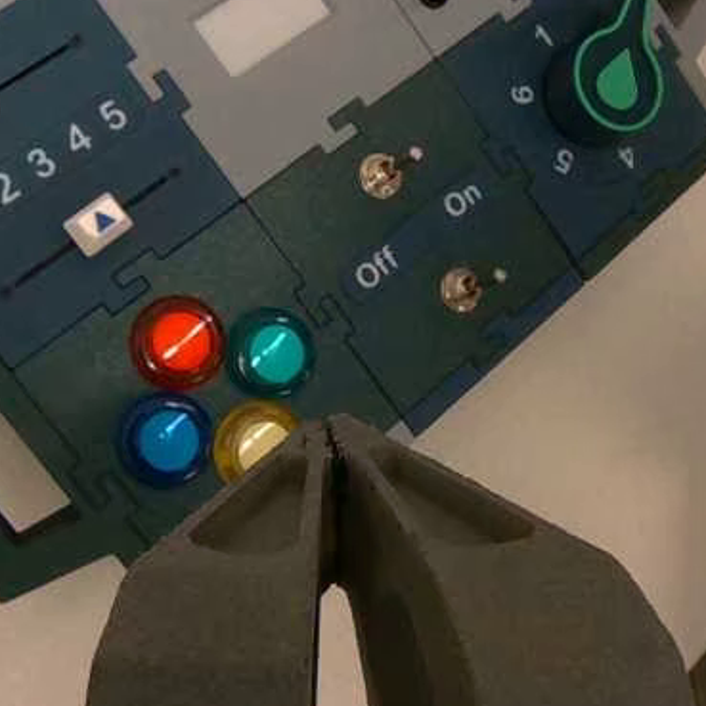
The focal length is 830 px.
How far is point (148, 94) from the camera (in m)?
0.29
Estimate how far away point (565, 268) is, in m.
0.34
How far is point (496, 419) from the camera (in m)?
0.42
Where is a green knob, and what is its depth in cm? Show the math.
Location: (605, 77)
Edge pixels: (584, 39), (655, 116)
Apparent size = √((655 − 584)² + (116 − 39)²) = 105 px
True size ≈ 4.3 cm
Depth = focal length × true size / apparent size = 830 × 4.3 / 105 = 34.0 cm
